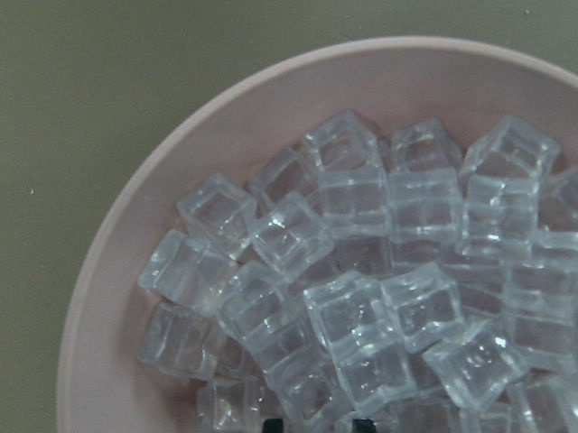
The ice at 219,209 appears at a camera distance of 15 cm.
